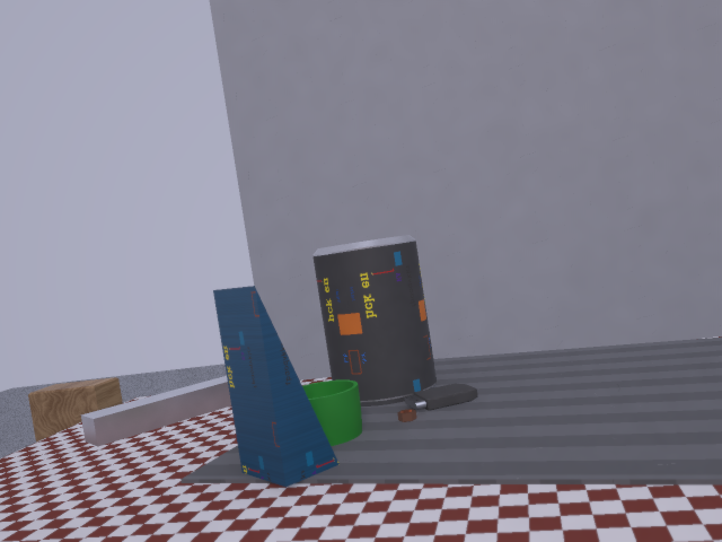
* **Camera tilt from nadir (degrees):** 88
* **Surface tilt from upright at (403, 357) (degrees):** 0
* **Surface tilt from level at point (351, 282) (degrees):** 90
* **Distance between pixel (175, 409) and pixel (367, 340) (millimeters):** 164
